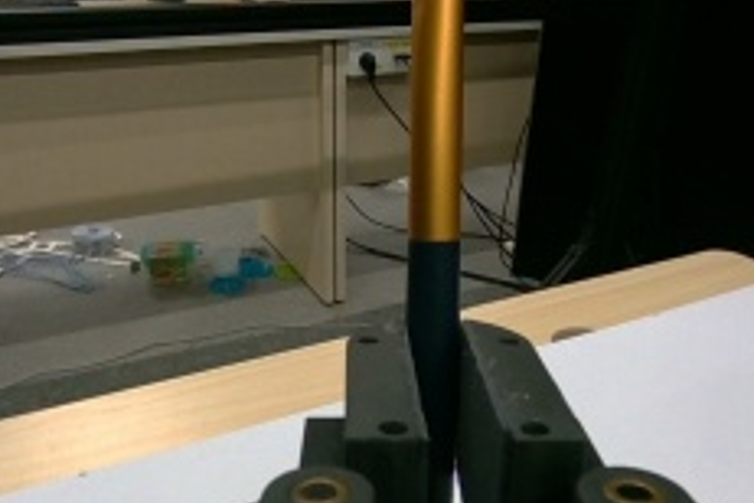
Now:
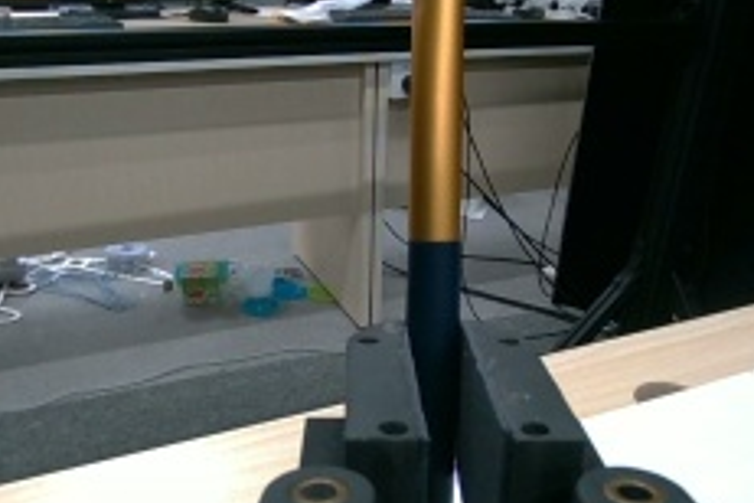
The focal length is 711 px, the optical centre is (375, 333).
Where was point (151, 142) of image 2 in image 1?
[112, 122]
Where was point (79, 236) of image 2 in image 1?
[41, 217]
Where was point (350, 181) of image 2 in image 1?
[312, 158]
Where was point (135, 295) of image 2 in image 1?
[102, 276]
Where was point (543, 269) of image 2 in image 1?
[503, 243]
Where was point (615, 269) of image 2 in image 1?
[570, 240]
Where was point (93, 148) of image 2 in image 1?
[53, 129]
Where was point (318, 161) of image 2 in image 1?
[279, 139]
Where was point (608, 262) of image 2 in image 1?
[563, 234]
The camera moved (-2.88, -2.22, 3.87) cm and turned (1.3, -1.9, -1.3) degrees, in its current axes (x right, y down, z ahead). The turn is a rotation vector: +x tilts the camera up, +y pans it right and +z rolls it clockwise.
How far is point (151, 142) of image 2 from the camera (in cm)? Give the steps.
Match in image 1: (112, 122)
Lens distortion: small
Corrected for the turn = (112, 122) rotated by (-1.3, 1.9, 1.3) degrees = (145, 136)
Disparity in x = 145 − 151 = -6 px, too small to triangulate
Estimated depth ≈ 144.1 cm
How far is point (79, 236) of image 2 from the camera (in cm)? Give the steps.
Match in image 1: (41, 217)
Lens distortion: small
Corrected for the turn = (41, 217) rotated by (-1.3, 1.9, 1.3) degrees = (73, 228)
Disparity in y = 228 − 236 = -8 px, too small to triangulate
Estimated depth ≈ 149.9 cm
